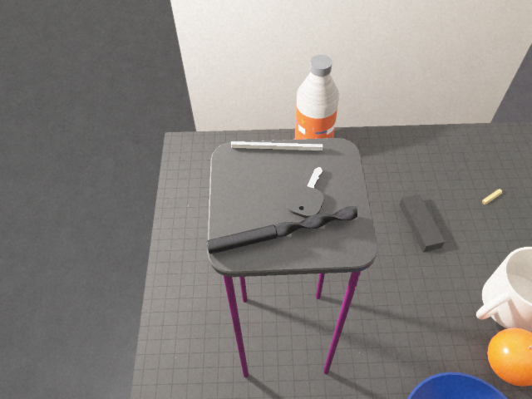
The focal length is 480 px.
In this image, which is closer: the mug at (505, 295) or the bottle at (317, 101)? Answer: the mug
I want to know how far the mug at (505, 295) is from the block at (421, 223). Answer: 15.9 cm
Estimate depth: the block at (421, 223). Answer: 71.1 cm
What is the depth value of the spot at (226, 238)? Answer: 34.9 cm
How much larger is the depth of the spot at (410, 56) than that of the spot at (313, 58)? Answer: 46.7 cm
